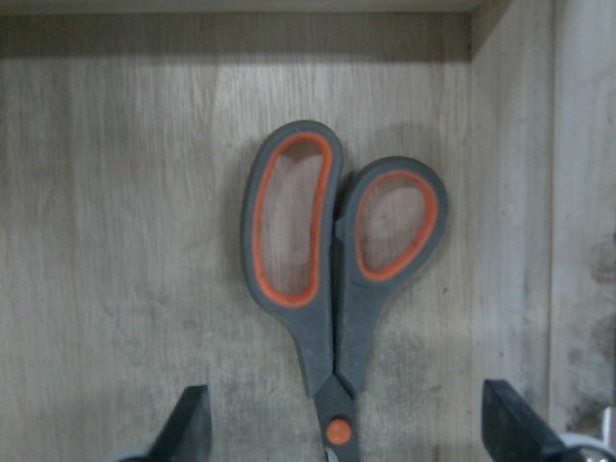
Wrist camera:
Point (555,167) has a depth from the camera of 14.7 centimeters.
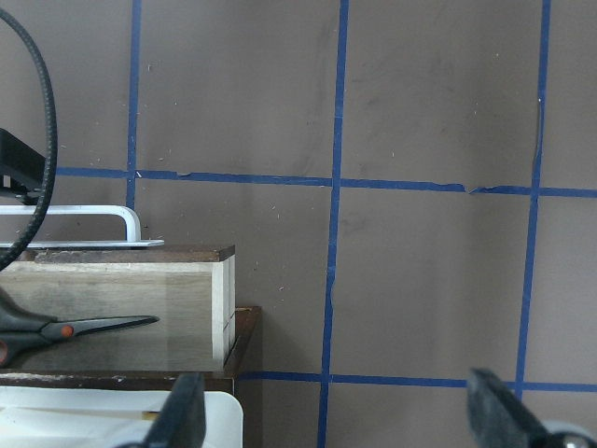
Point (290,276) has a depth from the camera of 52.4 centimeters.
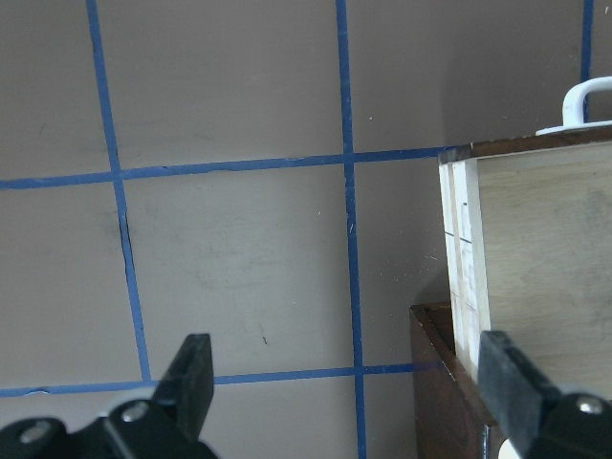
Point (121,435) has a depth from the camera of 9.0 centimeters.
